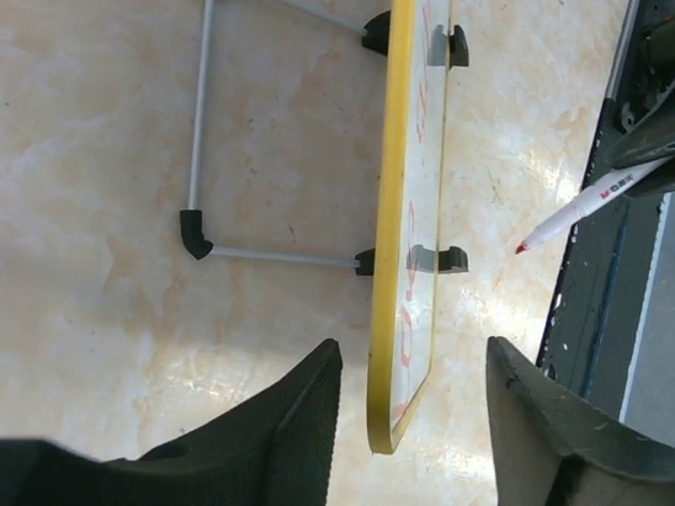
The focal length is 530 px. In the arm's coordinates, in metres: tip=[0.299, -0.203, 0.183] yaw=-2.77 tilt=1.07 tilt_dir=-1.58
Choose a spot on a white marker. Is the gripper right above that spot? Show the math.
White marker: pixel (617, 182)
Going straight down, the gripper lands at: (239, 339)
Offset right in the image ≈ 0.106 m
Offset up in the image ≈ 0.066 m
Image right, in the arm's axes = (cos(yaw), sin(yaw)) = (cos(-2.77), sin(-2.77)) = (-0.932, -0.363)
Image up, in the arm's axes = (-sin(yaw), cos(yaw)) = (0.363, -0.932)
Move = offset right × image right + offset up × image up = 0.106 × (-0.932, -0.363) + 0.066 × (0.363, -0.932) = (-0.075, -0.100) m
Goal = tip + move = (0.299, -0.203) + (-0.075, -0.100) = (0.224, -0.303) m
Distance to move = √((-0.075)² + (-0.100)²) = 0.125 m
Lined up (within 0.02 m)? 0.125 ≥ 0.02, so no
